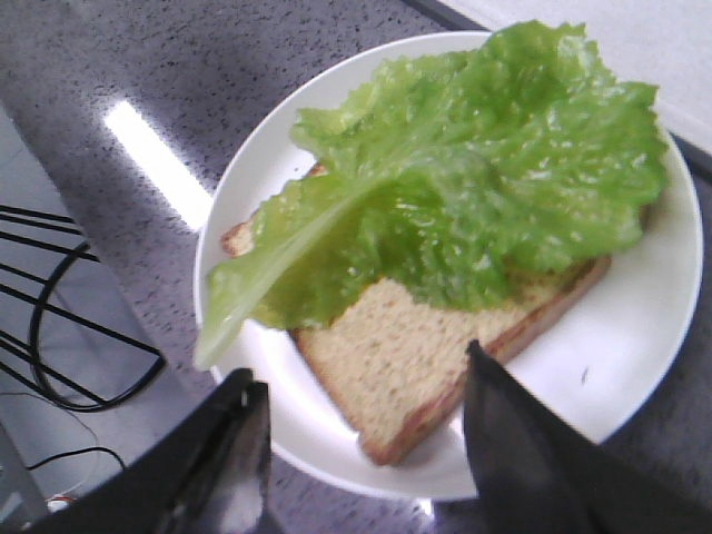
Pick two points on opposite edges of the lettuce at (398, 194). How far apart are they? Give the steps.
Real size ≈ 14.3 cm
Edge pixels: (252, 235), (654, 123)
Apparent size = √((654 - 252)² + (235 - 123)²) = 417 px
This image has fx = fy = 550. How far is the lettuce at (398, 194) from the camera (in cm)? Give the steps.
Distance = focal length × real size / apparent size = 550 × 14.3 / 417 = 18.9 cm
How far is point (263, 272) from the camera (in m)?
0.184
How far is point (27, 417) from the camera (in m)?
1.272
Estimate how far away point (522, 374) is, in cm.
18.6
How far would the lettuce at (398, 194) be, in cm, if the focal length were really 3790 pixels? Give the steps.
Distance = focal length × real size / apparent size = 3790 × 14.3 / 417 = 130.0 cm
